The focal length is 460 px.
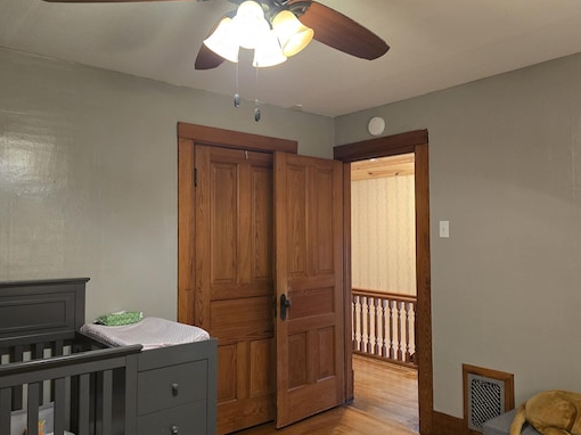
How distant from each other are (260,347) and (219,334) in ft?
1.26

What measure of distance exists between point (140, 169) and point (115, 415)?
1.41 m

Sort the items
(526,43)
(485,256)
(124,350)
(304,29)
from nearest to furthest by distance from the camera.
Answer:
(304,29), (124,350), (526,43), (485,256)

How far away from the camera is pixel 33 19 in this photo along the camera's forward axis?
6.90 feet

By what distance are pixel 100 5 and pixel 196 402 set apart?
1.86 m

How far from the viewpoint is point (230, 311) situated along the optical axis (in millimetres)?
3258

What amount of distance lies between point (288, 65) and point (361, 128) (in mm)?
1201

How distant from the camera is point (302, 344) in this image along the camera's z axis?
3510 millimetres

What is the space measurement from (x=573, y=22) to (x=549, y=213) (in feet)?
3.32

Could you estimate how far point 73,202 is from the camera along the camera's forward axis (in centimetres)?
259

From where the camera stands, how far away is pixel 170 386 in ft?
7.13

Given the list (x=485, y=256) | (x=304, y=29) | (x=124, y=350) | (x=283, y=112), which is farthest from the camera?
(x=283, y=112)

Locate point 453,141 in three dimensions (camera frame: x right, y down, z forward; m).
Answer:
(1.10, -0.51, 3.09)

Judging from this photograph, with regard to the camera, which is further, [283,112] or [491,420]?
[283,112]

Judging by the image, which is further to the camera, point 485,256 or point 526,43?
point 485,256

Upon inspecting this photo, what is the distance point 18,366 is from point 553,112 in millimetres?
2900

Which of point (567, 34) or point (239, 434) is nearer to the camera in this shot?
point (567, 34)

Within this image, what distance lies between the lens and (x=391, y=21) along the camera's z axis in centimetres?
213

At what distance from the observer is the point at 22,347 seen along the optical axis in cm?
238

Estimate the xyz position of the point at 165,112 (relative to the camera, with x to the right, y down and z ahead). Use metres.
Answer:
(-0.80, -0.67, 2.97)

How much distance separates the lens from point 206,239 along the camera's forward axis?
315 cm

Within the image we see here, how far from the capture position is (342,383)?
3.76 m

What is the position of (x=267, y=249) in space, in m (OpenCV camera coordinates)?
(-0.18, 0.25, 3.50)
